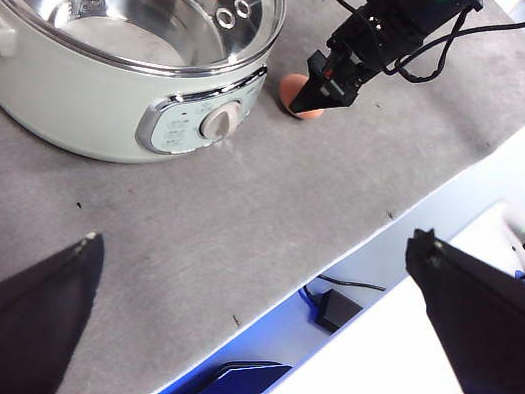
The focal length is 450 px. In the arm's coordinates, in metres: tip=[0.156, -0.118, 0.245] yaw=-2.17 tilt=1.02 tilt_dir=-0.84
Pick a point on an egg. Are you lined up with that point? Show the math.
Egg: pixel (291, 88)
Going straight down, the gripper lands at: (131, 383)
Error right in the image ~ 0.129 m
Error up in the image ~ 0.308 m
Image right, in the arm's axes = (cos(yaw), sin(yaw)) = (cos(-2.17), sin(-2.17)) = (-0.564, -0.826)
Image up, in the arm's axes = (-sin(yaw), cos(yaw)) = (0.826, -0.564)
Move = error right * image right + error up * image up = 0.129 * (-0.564, -0.826) + 0.308 * (0.826, -0.564) = (0.182, -0.280) m
Goal = tip + move = (0.156, -0.118) + (0.182, -0.280) = (0.338, -0.398) m
Length of the move = sqrt(0.182**2 + (-0.280)**2) = 0.334 m
Lined up (within 0.02 m)? 0.334 >= 0.02, so no
